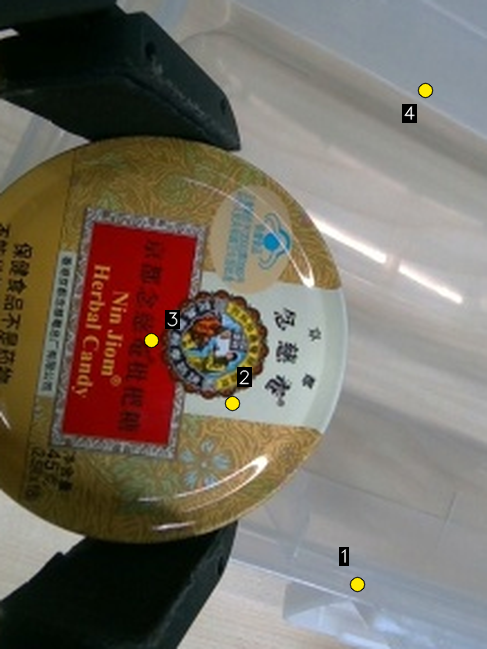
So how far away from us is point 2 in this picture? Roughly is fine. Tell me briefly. I'd say 3 inches.
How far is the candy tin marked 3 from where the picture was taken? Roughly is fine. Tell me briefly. Close to 3 inches.
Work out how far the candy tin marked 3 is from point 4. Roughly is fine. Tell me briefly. 9 inches
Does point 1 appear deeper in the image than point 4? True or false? False
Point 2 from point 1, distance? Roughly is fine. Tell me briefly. Approximately 4 inches.
